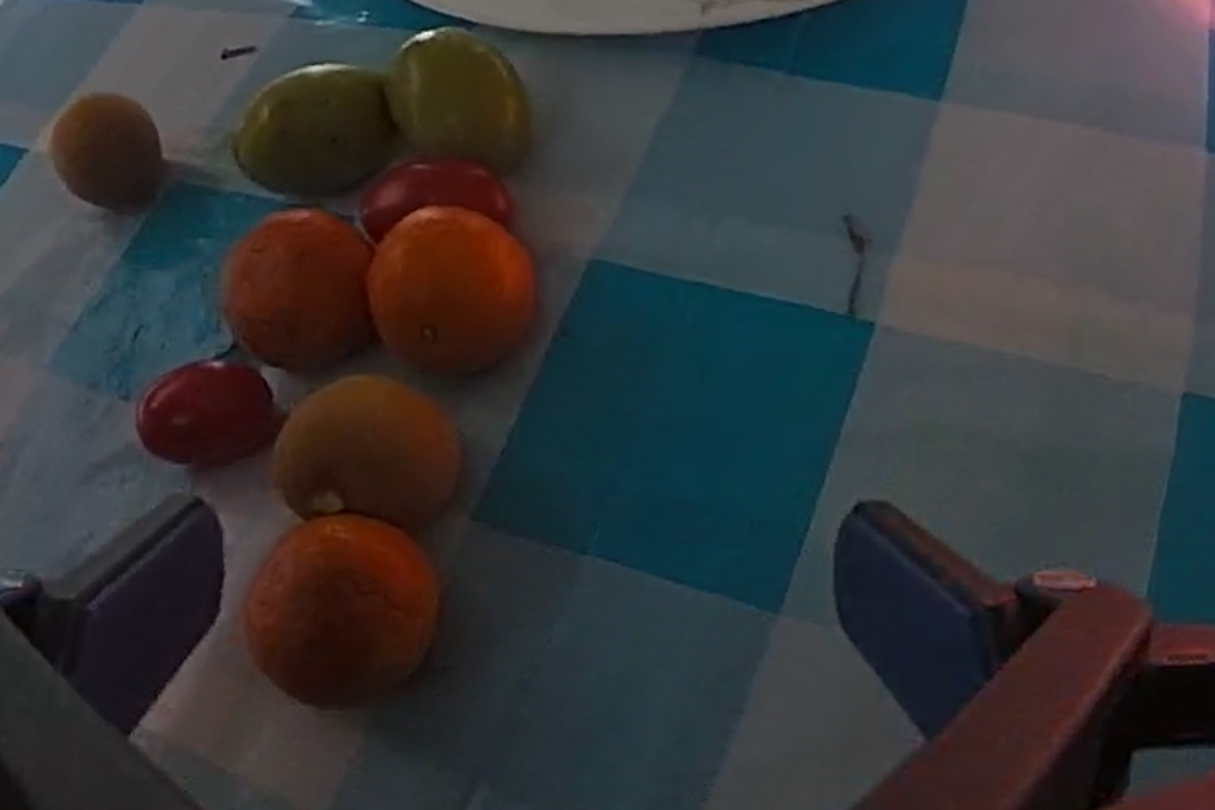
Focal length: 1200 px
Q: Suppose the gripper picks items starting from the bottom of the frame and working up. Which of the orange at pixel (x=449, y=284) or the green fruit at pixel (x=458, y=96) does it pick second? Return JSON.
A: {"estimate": "the green fruit"}
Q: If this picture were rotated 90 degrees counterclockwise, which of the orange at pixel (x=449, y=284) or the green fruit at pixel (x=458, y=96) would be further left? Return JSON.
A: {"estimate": "the green fruit"}
